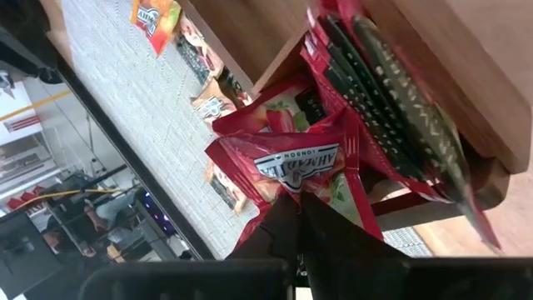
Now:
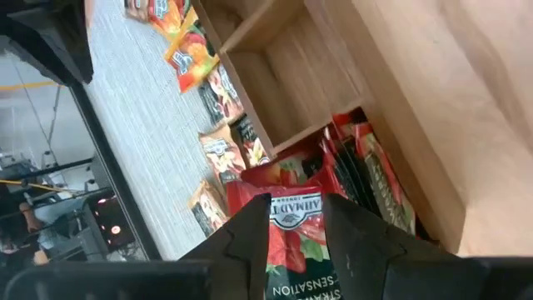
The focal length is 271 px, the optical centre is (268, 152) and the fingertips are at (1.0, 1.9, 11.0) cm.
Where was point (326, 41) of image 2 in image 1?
out of view
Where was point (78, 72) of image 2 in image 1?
[36, 58]
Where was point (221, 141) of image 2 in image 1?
[213, 99]
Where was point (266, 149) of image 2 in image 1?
[247, 91]
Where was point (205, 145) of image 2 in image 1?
[199, 109]
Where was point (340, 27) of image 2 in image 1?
out of view
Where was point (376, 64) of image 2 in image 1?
out of view
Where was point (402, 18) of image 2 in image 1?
out of view
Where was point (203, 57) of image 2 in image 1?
[169, 6]
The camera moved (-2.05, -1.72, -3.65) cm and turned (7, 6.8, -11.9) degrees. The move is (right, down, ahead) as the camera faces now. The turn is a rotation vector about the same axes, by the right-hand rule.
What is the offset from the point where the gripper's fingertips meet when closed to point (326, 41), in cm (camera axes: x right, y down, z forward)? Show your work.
In image 1: out of view, so can't triangulate
Estimated depth ≈ 17.3 cm
Right of the camera = (x - centre x) · depth / focal length = (326 - 268) · 17.3 / 271 = 3.7 cm
Down from the camera = (y - centre y) · depth / focal length = (41 - 152) · 17.3 / 271 = -7.1 cm
Offset = (right, down, depth) - fingertips = (3.7, -7.1, 17.3) - (1.0, 1.9, 11.0) = (2.7, -9.0, 6.3) cm
Is that point where the fingertips would close? no
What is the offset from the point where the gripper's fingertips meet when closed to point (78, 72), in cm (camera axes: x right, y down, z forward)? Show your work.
In image 1: (36, 58)
Lens distortion: small
With the camera's turn undone = (36, 58) rotated by (-7, -6.8, 11.9) degrees = (11, 34)
Shift in x = 11 - 78 = -67 px
Pixels from centre = 11 - 268 = -257 px
Depth = (focal length · move right - pixels from centre · move ahead) / shift = (271 · (-2.05) - (-257) · (-3.65)) / (-67) = (-555.55 - 938.05) / (-67) = -1493.6 / (-67) = 22.3 cm
Right of the camera ≈ -15.9 cm
Down from the camera ≈ -6.7 cm
Offset = (right, down, depth) - fingertips = (-15.9, -6.7, 22.3) - (1.0, 1.9, 11.0) = (-16.9, -8.6, 11.3) cm
Is that point where the fingertips would close? no
